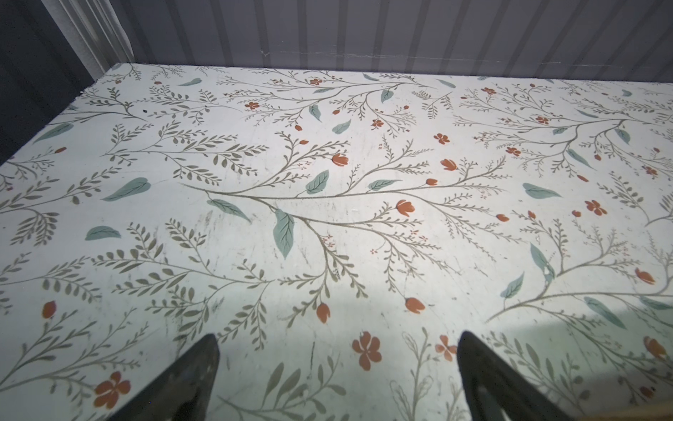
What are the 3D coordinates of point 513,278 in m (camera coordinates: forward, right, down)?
(0.166, 0.122, 0.044)

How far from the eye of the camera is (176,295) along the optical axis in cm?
14.6

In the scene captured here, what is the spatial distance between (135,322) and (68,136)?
203 millimetres

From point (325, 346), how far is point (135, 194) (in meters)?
0.181

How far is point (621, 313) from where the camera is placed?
0.155 m

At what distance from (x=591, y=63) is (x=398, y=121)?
1.323 feet

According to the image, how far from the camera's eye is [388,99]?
0.300 metres

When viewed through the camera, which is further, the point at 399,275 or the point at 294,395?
the point at 399,275

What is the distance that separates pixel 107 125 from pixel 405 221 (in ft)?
0.971

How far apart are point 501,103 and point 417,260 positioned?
0.269m

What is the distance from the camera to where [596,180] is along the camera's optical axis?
232 mm

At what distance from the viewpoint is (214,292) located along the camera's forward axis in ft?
0.486

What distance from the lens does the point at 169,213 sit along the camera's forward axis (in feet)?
0.592

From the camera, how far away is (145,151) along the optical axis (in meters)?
0.219

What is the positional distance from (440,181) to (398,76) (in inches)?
7.66

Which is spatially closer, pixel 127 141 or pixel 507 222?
pixel 507 222

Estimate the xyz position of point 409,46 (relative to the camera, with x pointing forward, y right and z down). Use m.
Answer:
(0.368, 0.112, -0.235)

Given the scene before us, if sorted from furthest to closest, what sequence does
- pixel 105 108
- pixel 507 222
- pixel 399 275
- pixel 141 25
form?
pixel 141 25 → pixel 105 108 → pixel 507 222 → pixel 399 275

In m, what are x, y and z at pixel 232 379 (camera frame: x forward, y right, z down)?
(0.123, -0.053, 0.081)

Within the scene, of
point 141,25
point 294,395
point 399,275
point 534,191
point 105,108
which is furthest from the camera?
point 141,25

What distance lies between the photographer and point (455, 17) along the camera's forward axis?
0.343 m

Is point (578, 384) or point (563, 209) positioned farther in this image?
point (563, 209)

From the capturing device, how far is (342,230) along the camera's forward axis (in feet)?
0.593
